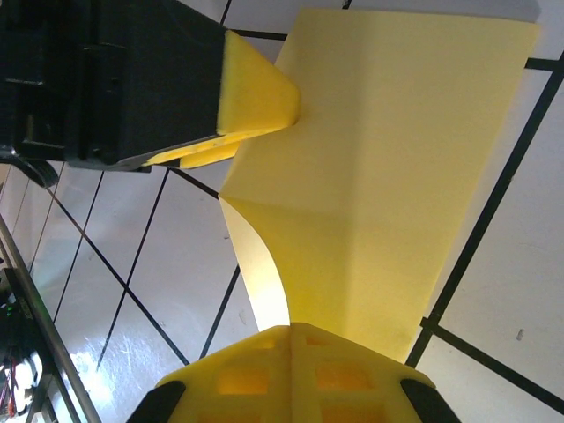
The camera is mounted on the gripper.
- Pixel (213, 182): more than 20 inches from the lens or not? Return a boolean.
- false
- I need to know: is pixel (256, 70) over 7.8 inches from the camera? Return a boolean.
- false
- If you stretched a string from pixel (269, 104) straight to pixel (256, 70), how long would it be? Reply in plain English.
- They're about 0.5 inches apart.
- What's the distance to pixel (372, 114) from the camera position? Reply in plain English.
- It's about 5.8 inches away.
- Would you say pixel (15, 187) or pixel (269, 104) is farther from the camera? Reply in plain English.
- I'd go with pixel (15, 187).
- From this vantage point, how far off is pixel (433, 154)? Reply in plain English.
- Close to 5.3 inches.
